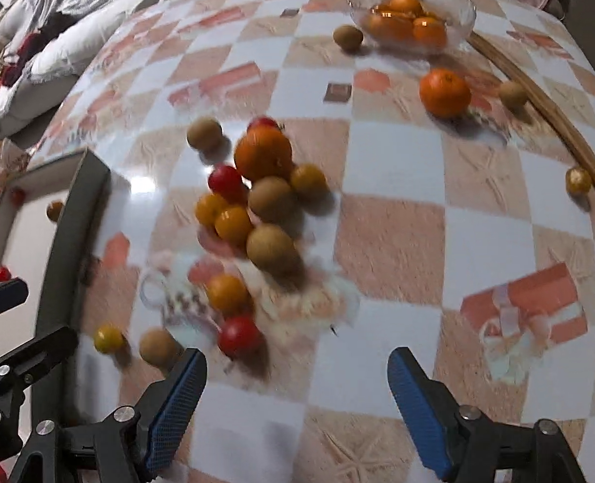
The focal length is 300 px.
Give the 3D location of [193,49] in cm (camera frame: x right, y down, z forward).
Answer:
(-12.2, -23.4, 29.1)

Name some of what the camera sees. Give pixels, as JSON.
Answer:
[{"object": "glass bowl", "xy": [462, 4]}]

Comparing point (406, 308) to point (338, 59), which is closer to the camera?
point (406, 308)

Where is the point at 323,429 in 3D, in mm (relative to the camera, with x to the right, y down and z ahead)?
(14, 101, 139)

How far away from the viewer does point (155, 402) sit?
7.4 cm

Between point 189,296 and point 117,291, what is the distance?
68 millimetres

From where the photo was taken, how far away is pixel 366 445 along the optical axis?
0.131 meters

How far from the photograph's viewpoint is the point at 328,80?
0.226 meters

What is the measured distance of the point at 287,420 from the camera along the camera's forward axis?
14.4cm

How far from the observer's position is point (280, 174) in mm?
180

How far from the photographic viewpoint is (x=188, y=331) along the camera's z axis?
0.568 feet

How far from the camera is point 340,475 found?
127 mm

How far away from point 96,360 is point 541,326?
0.310 metres

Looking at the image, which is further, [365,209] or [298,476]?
[365,209]

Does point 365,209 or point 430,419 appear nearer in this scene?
point 430,419

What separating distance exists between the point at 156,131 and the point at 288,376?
0.237 metres

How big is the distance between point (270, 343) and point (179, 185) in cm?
13.6

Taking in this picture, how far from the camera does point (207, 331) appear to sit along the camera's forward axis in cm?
17.1
